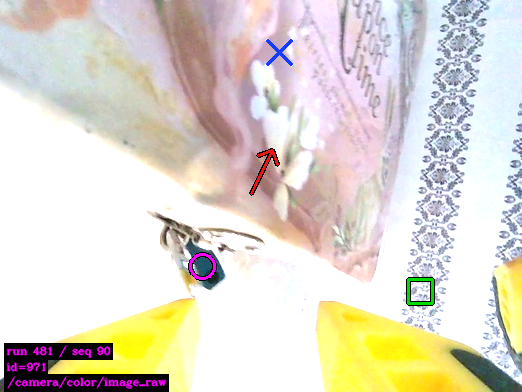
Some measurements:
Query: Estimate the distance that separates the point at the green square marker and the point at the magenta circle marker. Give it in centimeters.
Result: 62.0 cm
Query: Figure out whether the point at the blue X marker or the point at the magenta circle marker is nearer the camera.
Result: the point at the blue X marker
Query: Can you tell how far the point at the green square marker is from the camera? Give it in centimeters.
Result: 60.6 cm
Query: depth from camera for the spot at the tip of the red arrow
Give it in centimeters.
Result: 7.7 cm
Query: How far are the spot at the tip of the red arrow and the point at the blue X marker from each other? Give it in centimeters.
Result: 2.2 cm
